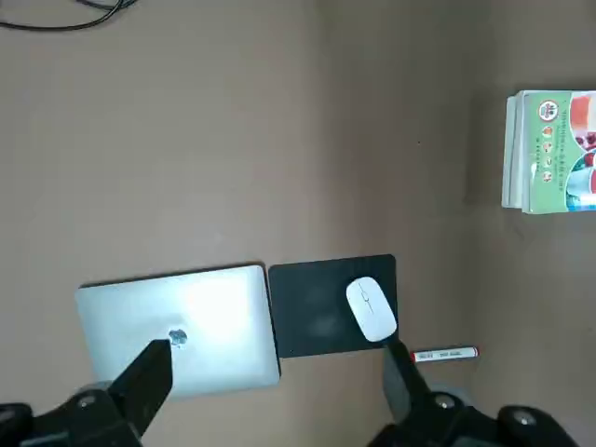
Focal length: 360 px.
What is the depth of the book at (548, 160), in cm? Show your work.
Physical span ≈ 17.8 cm
Opposite edges: (548, 90), (548, 212)
Apparent span = 212 − 90 = 122 px
Depth = focal length × physical span ÷ apparent span = 360 × 17.8 ÷ 122 = 52.5 cm
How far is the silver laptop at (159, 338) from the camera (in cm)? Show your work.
Physical span ≈ 30.7 cm
Opposite edges: (87, 348), (271, 324)
Apparent span = √((271 − 87)² + (348 − 324)²) = 186 px
Depth = focal length × physical span ÷ apparent span = 360 × 30.7 ÷ 186 = 59.4 cm
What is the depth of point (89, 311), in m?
0.583
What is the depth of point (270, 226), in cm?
57.7
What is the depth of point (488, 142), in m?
0.568
